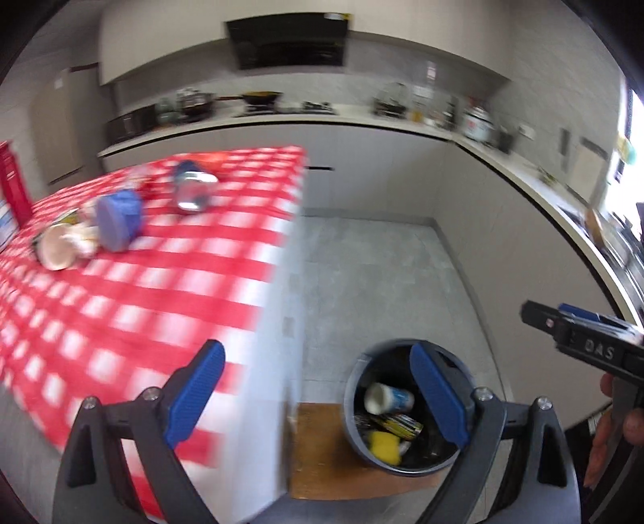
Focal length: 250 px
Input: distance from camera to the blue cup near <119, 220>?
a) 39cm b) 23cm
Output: b
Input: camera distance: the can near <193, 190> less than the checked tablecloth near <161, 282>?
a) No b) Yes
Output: a
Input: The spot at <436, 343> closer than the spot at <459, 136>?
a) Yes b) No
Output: a
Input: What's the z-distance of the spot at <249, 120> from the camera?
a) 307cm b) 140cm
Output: b
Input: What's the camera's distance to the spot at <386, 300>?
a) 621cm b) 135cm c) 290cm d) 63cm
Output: b
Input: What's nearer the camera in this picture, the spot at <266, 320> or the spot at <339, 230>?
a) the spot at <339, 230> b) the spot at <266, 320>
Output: b
